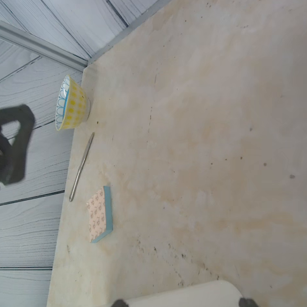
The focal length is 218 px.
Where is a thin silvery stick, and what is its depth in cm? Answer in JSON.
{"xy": [81, 166], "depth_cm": 53.6}
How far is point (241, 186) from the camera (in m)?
0.19
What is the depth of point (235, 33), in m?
0.22
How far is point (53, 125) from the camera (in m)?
0.62
